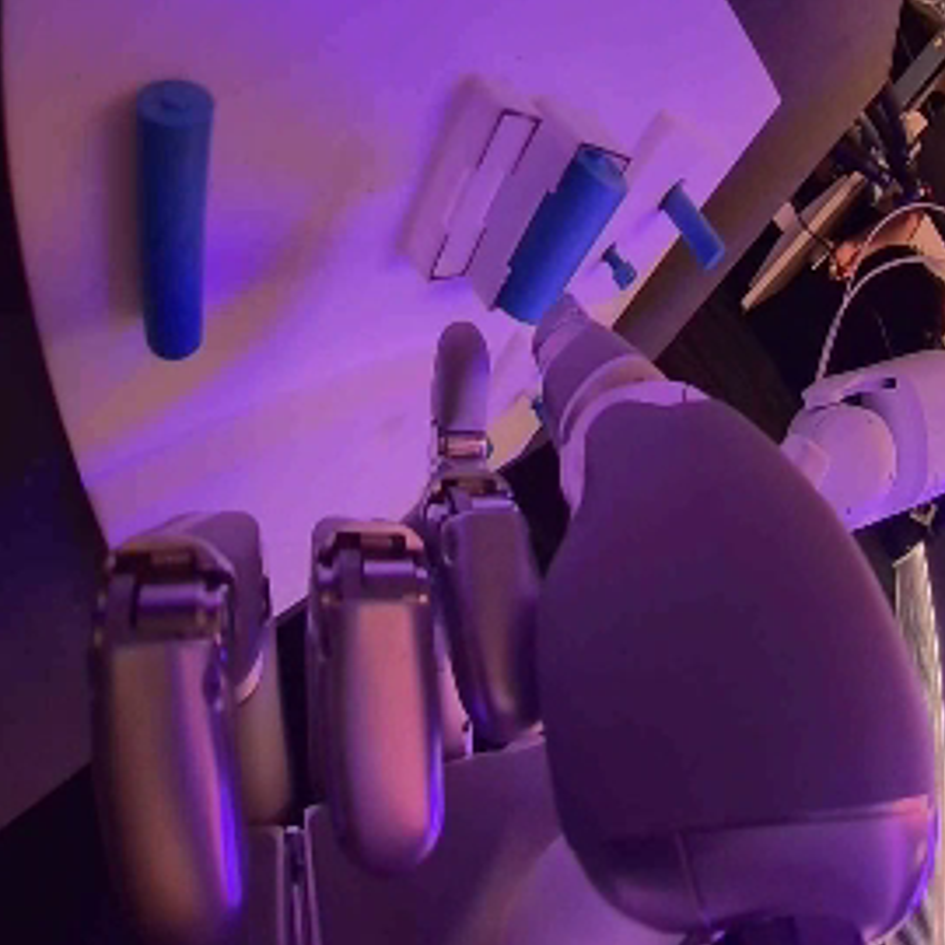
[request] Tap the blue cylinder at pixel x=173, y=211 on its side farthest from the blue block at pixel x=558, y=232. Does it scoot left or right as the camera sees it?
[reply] Right
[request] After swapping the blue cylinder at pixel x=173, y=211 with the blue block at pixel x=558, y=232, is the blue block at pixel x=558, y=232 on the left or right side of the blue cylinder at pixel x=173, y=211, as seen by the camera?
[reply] Left
